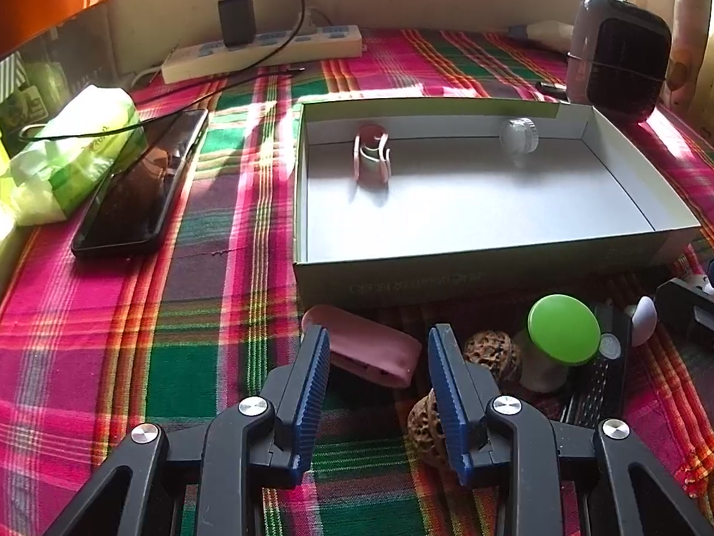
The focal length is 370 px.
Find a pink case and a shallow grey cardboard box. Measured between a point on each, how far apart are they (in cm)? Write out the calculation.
Pink case: at (379, 354), depth ≈ 13.3 cm
Shallow grey cardboard box: at (389, 279), depth ≈ 15.3 cm
Difference across the image ≈ 2.7 cm
Depth difference = 15.3 - 13.3 = 2.0 cm
Total distance = sqrt(difference across the image^2 + depth difference^2) = sqrt(2.7^2 + 2.0^2) = 3.4 cm
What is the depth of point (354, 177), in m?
0.232
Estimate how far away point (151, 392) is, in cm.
13.4
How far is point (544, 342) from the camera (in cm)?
12.5
